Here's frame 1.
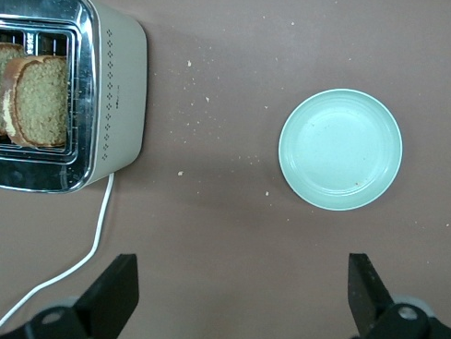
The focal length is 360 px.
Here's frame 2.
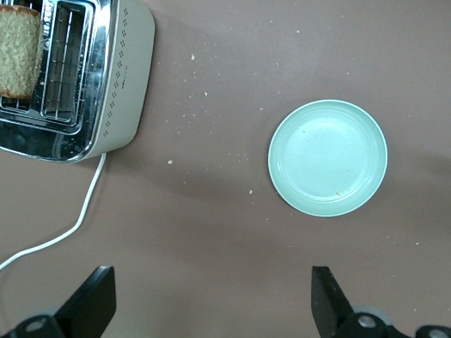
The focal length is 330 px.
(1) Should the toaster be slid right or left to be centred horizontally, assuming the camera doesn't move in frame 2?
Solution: right
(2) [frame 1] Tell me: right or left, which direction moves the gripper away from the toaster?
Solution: right
